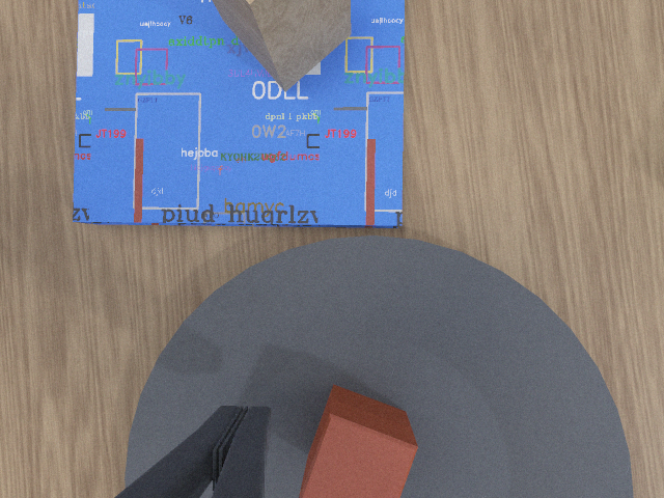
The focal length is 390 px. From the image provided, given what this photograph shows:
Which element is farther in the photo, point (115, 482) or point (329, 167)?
point (115, 482)

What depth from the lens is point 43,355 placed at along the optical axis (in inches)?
8.12

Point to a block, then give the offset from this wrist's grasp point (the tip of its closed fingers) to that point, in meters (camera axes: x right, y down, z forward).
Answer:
(359, 449), offset (0.047, 0.009, -0.005)

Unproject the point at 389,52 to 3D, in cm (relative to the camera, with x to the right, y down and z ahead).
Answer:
(2.7, -9.2, 18.2)

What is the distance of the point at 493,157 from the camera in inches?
7.71

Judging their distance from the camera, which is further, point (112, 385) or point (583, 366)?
point (112, 385)

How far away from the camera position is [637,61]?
0.19 meters

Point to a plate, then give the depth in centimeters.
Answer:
(404, 351), 19.3 centimeters

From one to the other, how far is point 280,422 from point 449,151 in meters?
0.16

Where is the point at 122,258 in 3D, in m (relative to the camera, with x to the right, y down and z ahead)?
(-0.110, 0.005, 0.205)

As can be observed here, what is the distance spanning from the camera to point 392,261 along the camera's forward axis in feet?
0.60

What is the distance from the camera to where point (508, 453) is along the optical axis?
0.19 m

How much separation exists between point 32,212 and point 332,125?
0.17 meters

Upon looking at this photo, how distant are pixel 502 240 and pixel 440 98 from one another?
78mm

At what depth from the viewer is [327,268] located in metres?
0.19

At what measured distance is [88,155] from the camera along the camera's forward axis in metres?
0.19

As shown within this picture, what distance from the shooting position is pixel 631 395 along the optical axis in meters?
0.19

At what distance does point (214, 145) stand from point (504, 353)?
16.9 centimetres
